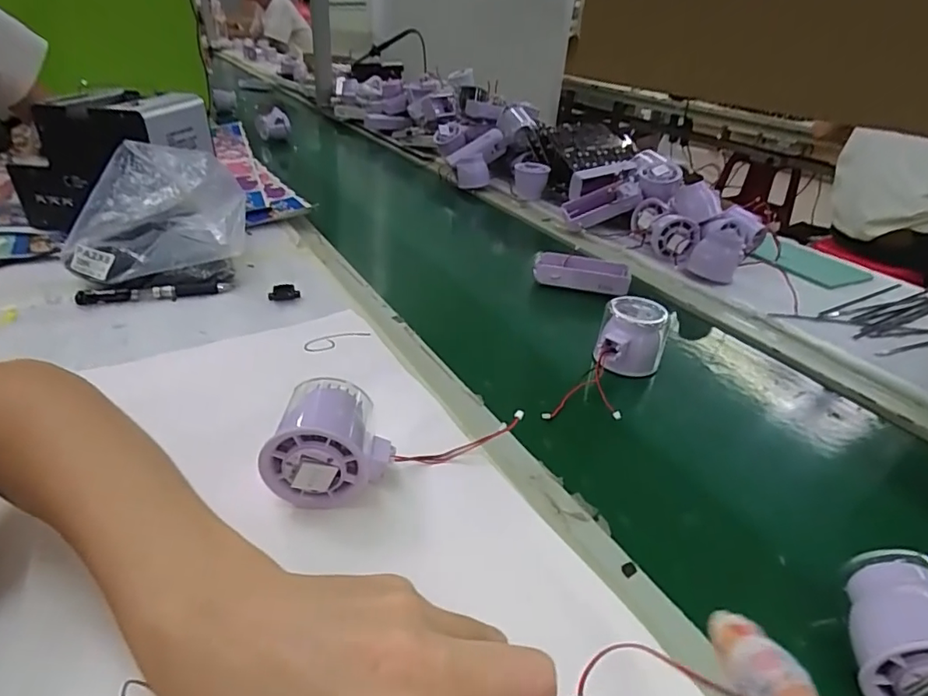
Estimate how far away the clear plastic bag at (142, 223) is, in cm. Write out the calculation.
Edge pixels: (62, 246), (244, 246)
Actual span ~ 18.6 cm
Apparent span = 244 - 62 = 182 px
Focal length ~ 530 px
Depth = focal length * actual span / apparent span = 530 * 18.6 / 182 = 54.2 cm
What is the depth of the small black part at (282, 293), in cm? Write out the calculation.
Edge pixels: (267, 295), (300, 293)
Actual span ~ 3.2 cm
Apparent span = sqrt((300 - 267)**2 + (295 - 293)**2) = 33 px
Depth = focal length * actual span / apparent span = 530 * 3.2 / 33 = 51.4 cm
